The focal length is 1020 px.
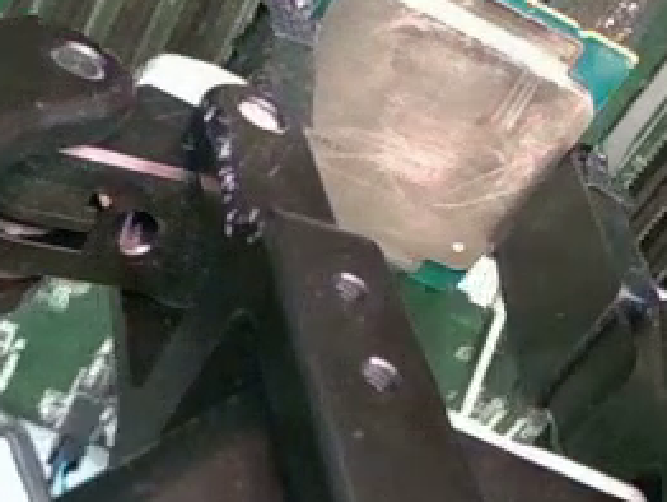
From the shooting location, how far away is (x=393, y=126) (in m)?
0.146

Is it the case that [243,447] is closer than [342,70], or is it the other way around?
[243,447]

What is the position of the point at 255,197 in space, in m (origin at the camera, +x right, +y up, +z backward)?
(-0.007, 0.005, -0.098)

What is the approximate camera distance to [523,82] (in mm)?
141

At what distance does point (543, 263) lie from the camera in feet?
0.466

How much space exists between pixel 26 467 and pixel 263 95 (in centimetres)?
14.1

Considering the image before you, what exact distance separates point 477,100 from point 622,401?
0.051 metres

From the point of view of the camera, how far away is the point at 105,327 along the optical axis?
23.0cm

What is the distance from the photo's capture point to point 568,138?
0.146m

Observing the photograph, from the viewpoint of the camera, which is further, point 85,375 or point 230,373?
point 85,375

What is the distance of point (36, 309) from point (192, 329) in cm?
13.9

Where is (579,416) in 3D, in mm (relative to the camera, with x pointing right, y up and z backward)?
(29, -19, -119)

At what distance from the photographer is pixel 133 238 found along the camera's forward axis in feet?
0.354

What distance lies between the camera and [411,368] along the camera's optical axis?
81mm

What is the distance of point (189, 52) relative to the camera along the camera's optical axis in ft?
0.609

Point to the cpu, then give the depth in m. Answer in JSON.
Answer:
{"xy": [441, 115], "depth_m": 0.144}

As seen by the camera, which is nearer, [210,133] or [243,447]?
[243,447]

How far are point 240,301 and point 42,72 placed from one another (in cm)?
3.1
